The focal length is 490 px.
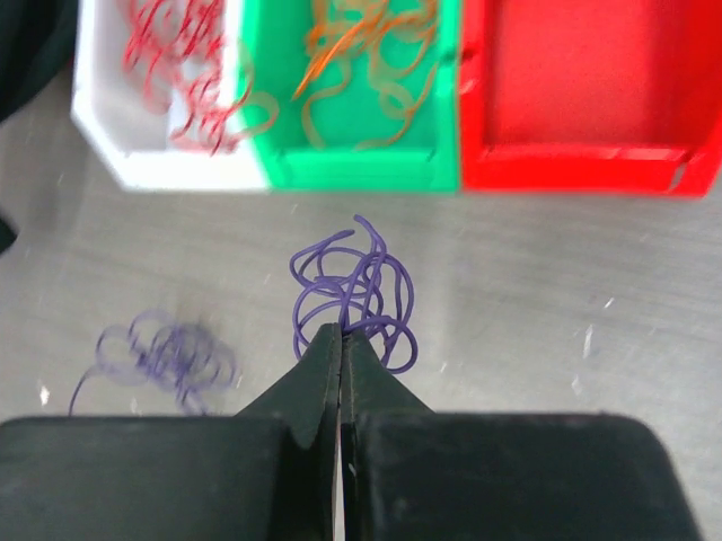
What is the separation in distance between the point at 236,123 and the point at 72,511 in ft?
0.895

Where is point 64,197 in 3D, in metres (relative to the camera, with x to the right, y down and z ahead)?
(-0.253, -0.062, 0.409)

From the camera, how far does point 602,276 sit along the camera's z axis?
28.3cm

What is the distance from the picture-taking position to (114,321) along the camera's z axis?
15.37 inches

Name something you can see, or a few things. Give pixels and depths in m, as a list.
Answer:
- empty red bin [577, 169]: 0.248 m

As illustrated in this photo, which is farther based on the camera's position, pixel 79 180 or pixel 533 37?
pixel 79 180

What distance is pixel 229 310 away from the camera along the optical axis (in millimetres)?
357

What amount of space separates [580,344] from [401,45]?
8.51 inches

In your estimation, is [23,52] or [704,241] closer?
[704,241]

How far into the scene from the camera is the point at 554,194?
0.959ft

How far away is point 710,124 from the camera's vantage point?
0.724 ft

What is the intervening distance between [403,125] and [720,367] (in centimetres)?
22.7

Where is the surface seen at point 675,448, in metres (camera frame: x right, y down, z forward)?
(0.174, 0.098, 0.270)

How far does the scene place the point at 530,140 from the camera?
29.4 cm

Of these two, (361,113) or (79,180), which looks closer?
(361,113)

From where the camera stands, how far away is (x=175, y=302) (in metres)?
0.372

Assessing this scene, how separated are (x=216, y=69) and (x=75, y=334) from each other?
24.7 cm

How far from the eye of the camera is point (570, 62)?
28.9cm
